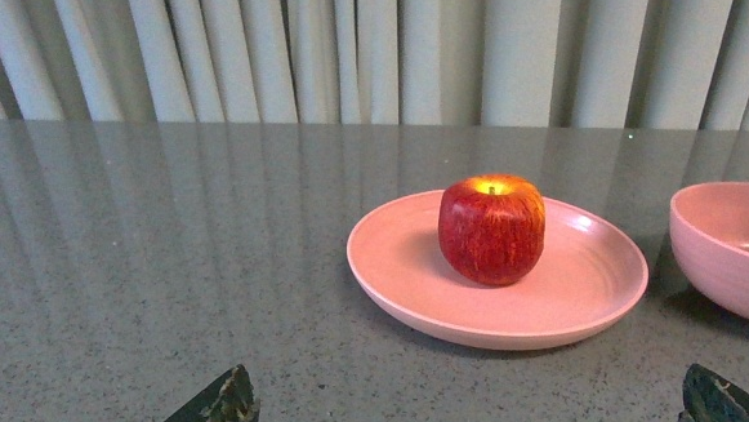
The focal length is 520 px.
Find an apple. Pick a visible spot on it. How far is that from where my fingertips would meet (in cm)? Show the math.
Where the fingertips would meet: at (457, 372), depth: about 10.2 cm
Apple: at (491, 214), depth: about 30.8 cm
Ahead = object depth - fingertip depth = 30.8 - 10.2 = 20.6 cm
Right of the fingertips: about 3.8 cm
Down from the fingertips: about -5.1 cm
Distance = sqrt(ahead^2 + right^2 + down^2) = sqrt(20.6^2 + 3.8^2 + (-5.1)^2) = 21.6 cm
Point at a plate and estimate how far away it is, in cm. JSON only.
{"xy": [588, 279], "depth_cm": 34.7}
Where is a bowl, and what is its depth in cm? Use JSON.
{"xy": [735, 230], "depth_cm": 37.9}
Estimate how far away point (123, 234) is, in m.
0.416
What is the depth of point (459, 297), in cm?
33.2
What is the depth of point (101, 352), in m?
0.286
